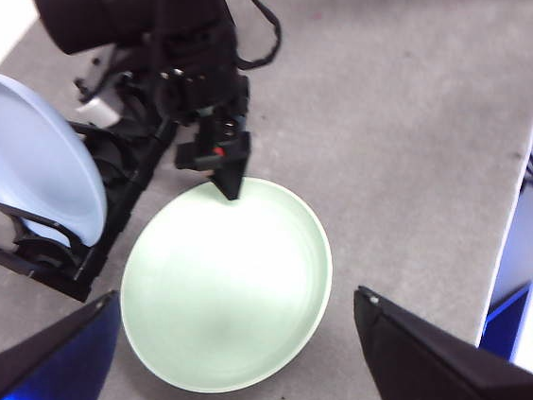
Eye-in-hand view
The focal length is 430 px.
Hey, how wide's the green plate? A rough figure will do.
20 cm
